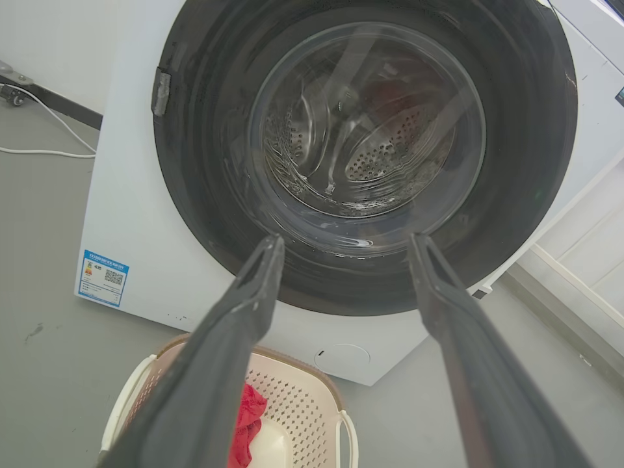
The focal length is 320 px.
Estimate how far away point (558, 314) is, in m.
1.574
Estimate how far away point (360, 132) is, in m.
0.452
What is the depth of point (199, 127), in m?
0.368
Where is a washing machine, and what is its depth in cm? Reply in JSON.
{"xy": [344, 124], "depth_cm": 44.3}
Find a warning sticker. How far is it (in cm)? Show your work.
Pixel: (104, 272)
Endpoints: (82, 271), (123, 285)
Span in pixels = √((123 - 82)² + (285 - 271)²) = 43 px
Real span ≈ 6.9 cm
Distance from the camera = focal length × real span / span in pixels = 320 × 6.9 / 43 = 51.3 cm
